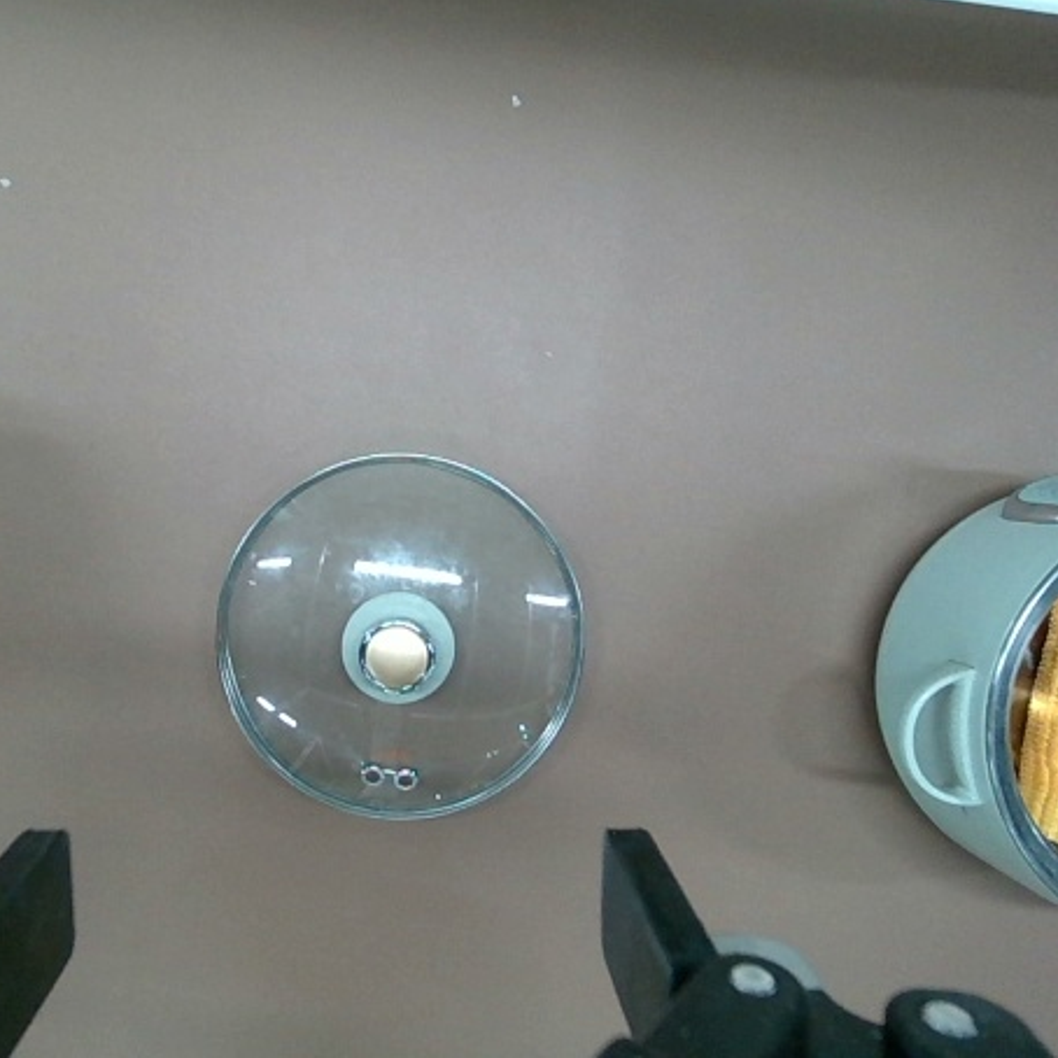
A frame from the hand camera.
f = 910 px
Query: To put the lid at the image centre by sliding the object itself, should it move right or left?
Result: right
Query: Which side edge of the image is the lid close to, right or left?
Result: left
